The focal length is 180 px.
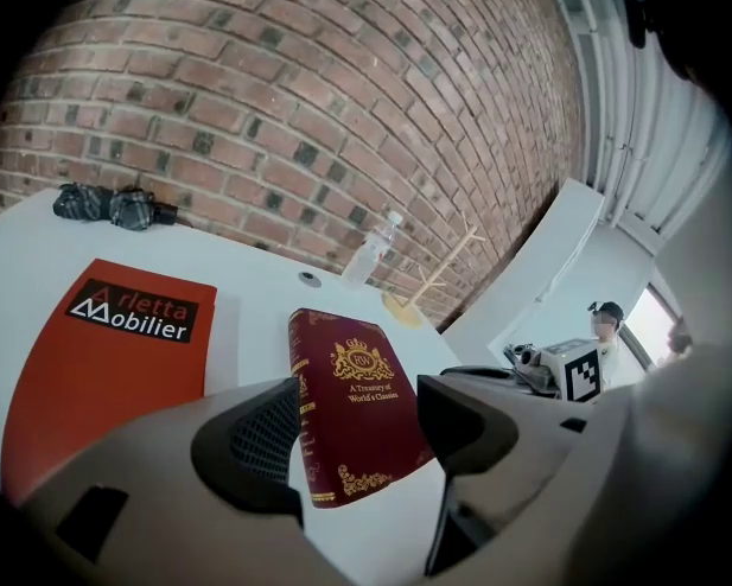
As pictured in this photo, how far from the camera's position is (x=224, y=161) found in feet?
0.778

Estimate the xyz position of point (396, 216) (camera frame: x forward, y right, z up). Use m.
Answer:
(0.403, 0.074, 0.181)

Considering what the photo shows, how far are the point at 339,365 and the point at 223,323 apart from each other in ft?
0.525

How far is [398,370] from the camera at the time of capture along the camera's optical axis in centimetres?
25.4

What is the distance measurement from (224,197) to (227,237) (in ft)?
0.298

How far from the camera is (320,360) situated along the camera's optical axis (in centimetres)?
19.2

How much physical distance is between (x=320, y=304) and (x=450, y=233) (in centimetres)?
54.7

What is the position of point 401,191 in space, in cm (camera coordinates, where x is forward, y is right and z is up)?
(44.1, 9.7, 27.2)

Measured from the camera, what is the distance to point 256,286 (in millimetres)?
281

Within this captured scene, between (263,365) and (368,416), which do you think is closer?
(368,416)

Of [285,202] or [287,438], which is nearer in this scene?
[287,438]

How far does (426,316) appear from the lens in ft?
3.263

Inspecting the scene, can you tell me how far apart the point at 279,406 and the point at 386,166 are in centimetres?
48.1

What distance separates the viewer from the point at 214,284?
0.224 meters

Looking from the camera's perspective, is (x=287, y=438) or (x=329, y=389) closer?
(x=287, y=438)

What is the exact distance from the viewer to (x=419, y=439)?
0.172m

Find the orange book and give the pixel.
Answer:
(113, 350)

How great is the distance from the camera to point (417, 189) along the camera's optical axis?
453 mm
